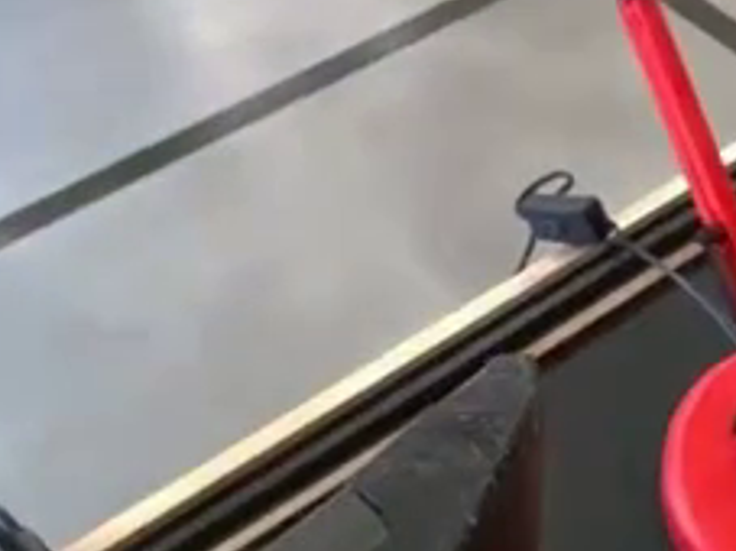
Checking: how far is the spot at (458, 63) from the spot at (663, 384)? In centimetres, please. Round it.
around 163 cm
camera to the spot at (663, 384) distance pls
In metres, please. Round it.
around 0.53 m
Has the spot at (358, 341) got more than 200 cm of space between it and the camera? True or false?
false
